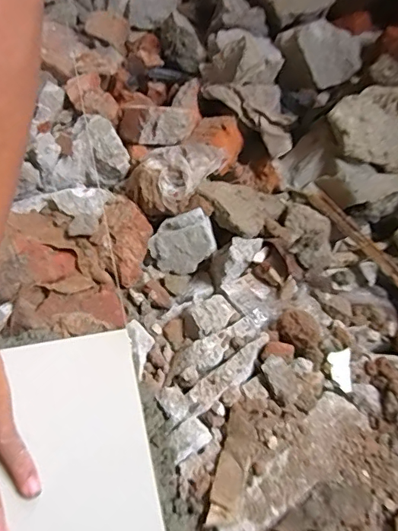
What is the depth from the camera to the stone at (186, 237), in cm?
50.8
